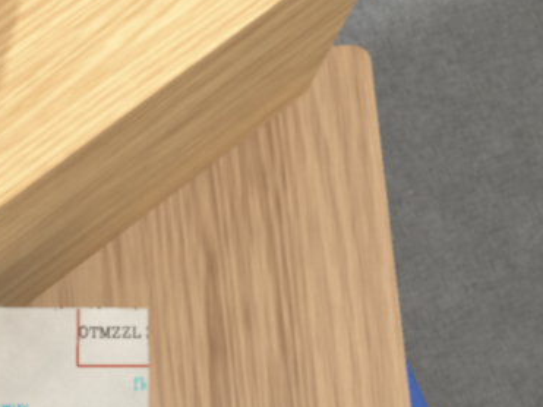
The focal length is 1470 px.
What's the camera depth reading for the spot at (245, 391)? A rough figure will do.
0.84 meters.
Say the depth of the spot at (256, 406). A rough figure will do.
0.84 meters.
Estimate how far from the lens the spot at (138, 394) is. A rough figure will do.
0.66 meters.
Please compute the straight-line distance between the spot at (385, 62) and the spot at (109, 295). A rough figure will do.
0.84 meters.
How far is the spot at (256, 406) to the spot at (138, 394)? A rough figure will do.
0.19 meters.
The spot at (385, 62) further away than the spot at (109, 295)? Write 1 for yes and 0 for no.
1
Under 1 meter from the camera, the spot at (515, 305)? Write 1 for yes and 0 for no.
0
